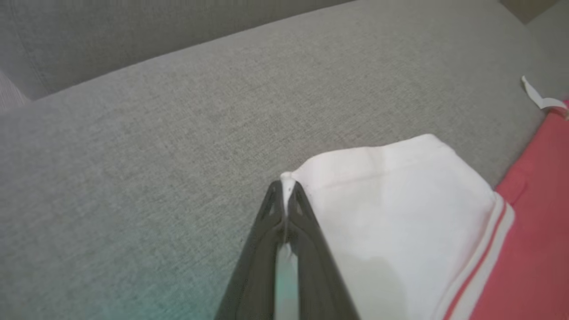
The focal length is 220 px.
1. Tell me the distance from the camera to the spot at (285, 116).
a) 0.07 meters b) 0.13 meters
b)
2. The spot at (494, 145) is how far from the camera?
a) 0.09 meters b) 0.19 meters
b)
3. Camera distance of the spot at (247, 59)?
a) 0.15 meters b) 0.24 meters
a)
4. What's the distance from my viewpoint to the spot at (291, 23)?
a) 0.09 meters b) 0.02 meters c) 0.04 meters d) 0.18 meters
d)
5. In this picture, how far from the camera is the spot at (466, 122)?
a) 0.10 meters b) 0.19 meters
b)
6. Work out how far the spot at (275, 166) is from the camera's viewpoint.
a) 0.18 meters b) 0.12 meters
b)
7. From the camera, how far is the spot at (100, 205)?
a) 0.33 meters b) 0.17 meters c) 0.09 meters
c)
